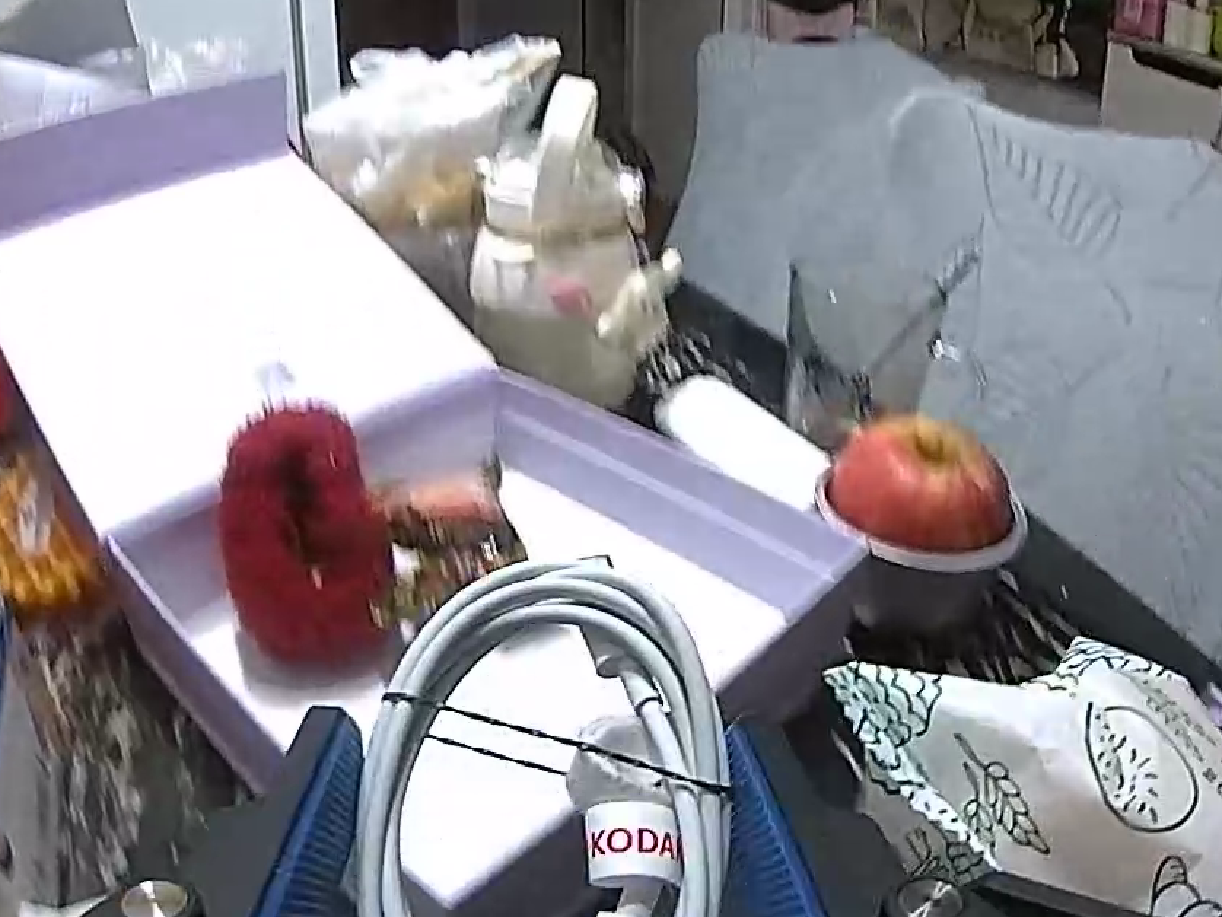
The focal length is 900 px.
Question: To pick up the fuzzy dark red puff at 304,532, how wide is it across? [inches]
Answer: Roughly 2.6 inches.

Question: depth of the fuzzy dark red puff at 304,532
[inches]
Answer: Roughly 13.4 inches.

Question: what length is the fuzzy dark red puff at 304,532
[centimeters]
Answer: Roughly 10.3 centimeters.

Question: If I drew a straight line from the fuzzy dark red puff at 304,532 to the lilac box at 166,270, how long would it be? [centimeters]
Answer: Roughly 19.3 centimeters.

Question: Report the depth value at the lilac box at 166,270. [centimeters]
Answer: Roughly 43.4 centimeters.

